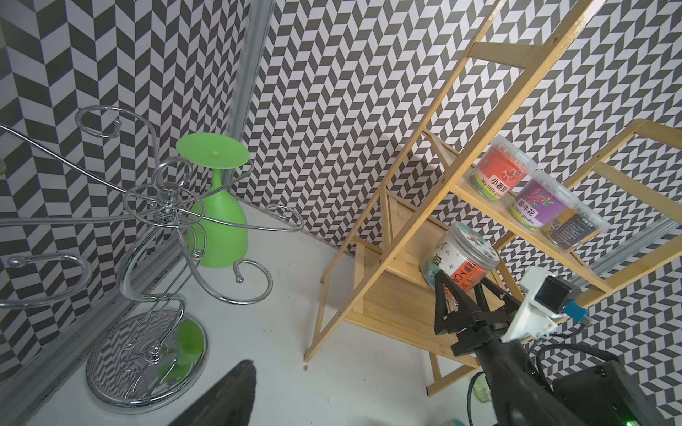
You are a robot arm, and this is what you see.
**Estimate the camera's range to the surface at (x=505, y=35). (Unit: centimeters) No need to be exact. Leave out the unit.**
51

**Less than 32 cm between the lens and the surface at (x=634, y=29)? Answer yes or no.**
no

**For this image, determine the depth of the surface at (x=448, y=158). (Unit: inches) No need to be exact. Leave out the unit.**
15

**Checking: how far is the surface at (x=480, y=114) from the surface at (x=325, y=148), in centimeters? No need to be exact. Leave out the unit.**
39

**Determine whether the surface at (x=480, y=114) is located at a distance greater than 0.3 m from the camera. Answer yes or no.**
yes

